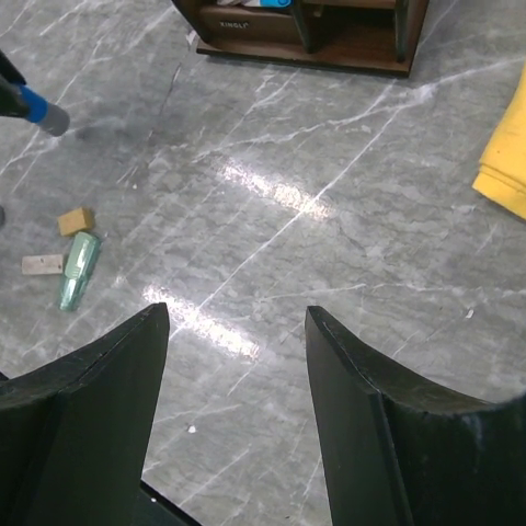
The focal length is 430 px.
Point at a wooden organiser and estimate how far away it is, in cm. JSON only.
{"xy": [364, 35], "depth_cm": 35.7}
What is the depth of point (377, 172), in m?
0.366
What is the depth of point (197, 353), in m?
0.407
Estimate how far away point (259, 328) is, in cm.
39.0
